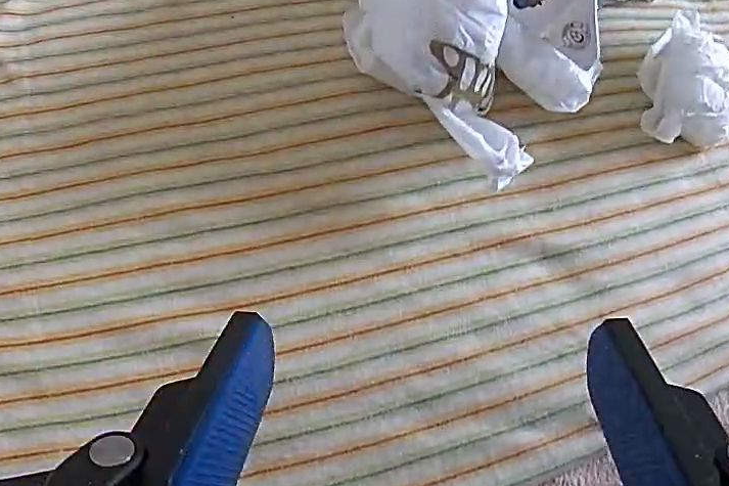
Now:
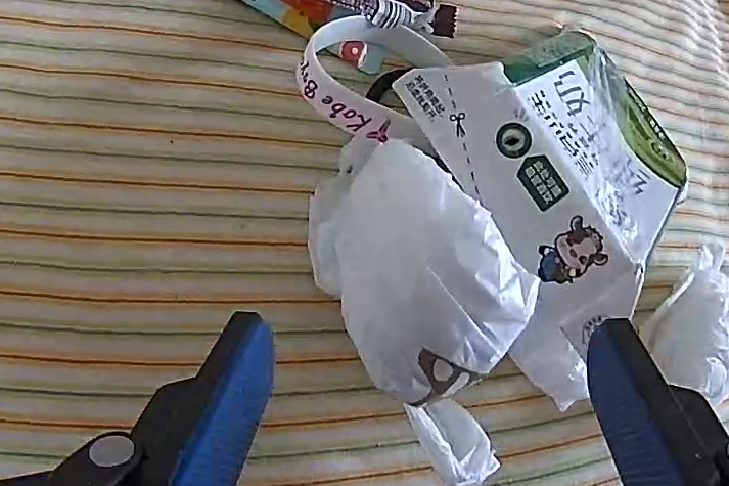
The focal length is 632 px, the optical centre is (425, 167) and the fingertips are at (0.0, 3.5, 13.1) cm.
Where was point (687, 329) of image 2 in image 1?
[672, 64]
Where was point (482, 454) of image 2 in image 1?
[514, 147]
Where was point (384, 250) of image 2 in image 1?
out of view
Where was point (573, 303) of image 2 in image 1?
[547, 19]
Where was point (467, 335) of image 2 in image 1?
[460, 22]
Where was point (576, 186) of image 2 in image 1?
out of view
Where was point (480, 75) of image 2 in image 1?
out of view
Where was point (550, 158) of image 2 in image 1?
out of view
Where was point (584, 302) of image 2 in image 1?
[555, 16]
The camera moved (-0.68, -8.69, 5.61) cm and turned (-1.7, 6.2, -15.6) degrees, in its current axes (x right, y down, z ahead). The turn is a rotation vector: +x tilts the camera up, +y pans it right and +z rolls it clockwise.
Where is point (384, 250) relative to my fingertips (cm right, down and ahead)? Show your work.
Same point in image 1: out of view, so can't triangulate
Estimated depth: about 14.4 cm
Right of the camera = (x - centre x) * depth / focal length = (384 - 425) * 14.4 / 632 = -0.9 cm
Down from the camera = (y - centre y) * depth / focal length = (250 - 167) * 14.4 / 632 = 1.9 cm
Offset = (right, down, depth) - fingertips = (-0.9, 1.9, 14.4) - (0.0, 3.5, 13.1) = (-0.9, -1.6, 1.3) cm
Between the fingers? no
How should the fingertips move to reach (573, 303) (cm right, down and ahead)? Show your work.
Same point in image 1: (547, 19)
Lens distortion: small
With the camera's turn undone = (547, 19) rotated by (1.7, -6.2, 15.6) degrees = (516, 31)
Disparity in y = 31 - 303 = -272 px
Pixels from centre = 31 - 167 = -136 px
Depth = (focal length * move down - pixels from centre * move ahead) / disparity = (632 * (-8.69) - (-136) * 5.61) / (-272) = (-5492.08 - (-762.96)) / (-272) = -4729.12 / (-272) = 17.4 cm
Right of the camera: about 4.2 cm
Down from the camera: about 3.9 cm
Offset = (right, down, depth) - fingertips = (4.2, 3.9, 17.4) - (0.0, 3.5, 13.1) = (4.2, 0.4, 4.3) cm
Between the fingers? no
